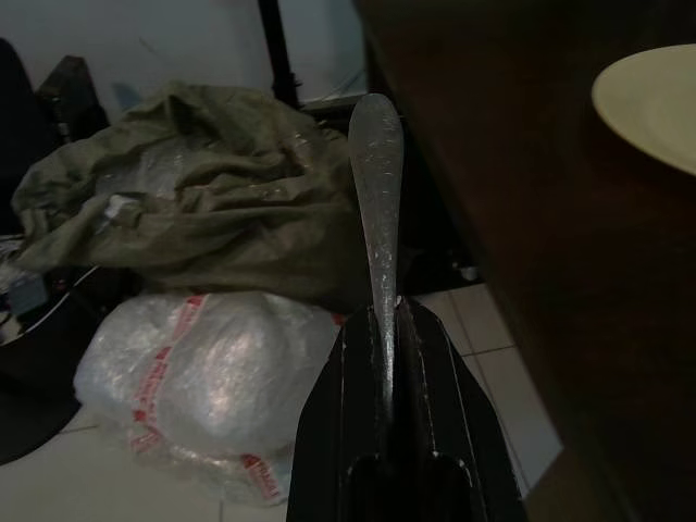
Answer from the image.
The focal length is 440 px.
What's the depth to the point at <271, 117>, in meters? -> 0.874 m
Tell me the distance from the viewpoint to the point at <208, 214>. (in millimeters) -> 683 mm
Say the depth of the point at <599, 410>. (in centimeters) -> 17.1 cm
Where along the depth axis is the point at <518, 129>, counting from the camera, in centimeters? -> 31.1 cm
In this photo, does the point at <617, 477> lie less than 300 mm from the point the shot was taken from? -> yep
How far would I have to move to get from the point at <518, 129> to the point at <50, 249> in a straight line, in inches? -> 28.0 in
